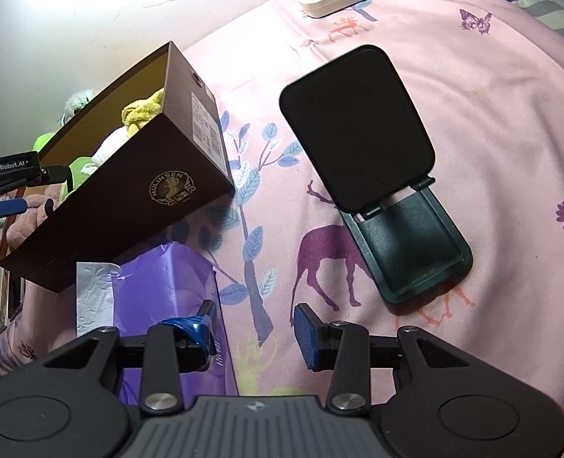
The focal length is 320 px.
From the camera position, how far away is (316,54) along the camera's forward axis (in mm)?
373

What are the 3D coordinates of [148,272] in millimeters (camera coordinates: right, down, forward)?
(-99, 33, 224)

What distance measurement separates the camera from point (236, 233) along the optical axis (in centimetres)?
29.5

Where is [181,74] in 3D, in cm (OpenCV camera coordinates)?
(-11.4, -17.9, 32.7)

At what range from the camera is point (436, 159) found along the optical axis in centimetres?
24.0

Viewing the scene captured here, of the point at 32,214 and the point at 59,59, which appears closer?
the point at 32,214

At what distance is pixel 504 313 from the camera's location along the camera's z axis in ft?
0.550

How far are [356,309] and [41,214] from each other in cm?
43.8

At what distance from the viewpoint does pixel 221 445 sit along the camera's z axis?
44 mm

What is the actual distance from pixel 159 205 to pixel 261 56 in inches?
11.42

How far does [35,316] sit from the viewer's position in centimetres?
40.8

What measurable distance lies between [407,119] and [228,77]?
0.361 m

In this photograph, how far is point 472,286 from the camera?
18.6 cm

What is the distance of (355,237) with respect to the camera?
9.35 inches

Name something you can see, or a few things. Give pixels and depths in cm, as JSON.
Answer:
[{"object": "box", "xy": [121, 216], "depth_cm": 29.9}, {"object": "purple packet", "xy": [169, 293], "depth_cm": 21.1}, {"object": "black folding stand", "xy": [369, 175], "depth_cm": 18.1}]

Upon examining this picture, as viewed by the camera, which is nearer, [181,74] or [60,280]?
[181,74]

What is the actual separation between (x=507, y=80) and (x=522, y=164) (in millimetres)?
112

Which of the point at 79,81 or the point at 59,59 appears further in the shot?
the point at 79,81
